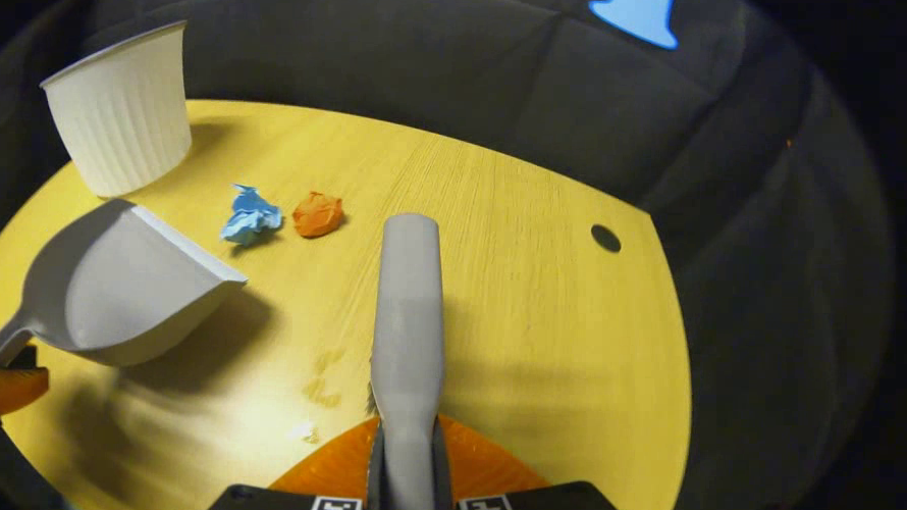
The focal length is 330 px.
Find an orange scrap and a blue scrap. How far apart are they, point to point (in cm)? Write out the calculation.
Orange scrap: pixel (318, 213), depth: about 35.8 cm
Blue scrap: pixel (250, 216), depth: about 33.1 cm
Difference in the image plane: about 7.5 cm
Depth difference = 35.8 - 33.1 = 2.7 cm
Straight-line distance = sqrt(difference in the image plane^2 + depth difference^2) = sqrt(7.5^2 + 2.7^2) = 8.0 cm
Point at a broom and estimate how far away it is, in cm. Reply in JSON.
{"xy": [407, 313], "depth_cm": 13.9}
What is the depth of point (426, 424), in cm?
11.4
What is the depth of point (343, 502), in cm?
6.9
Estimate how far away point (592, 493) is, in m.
0.062
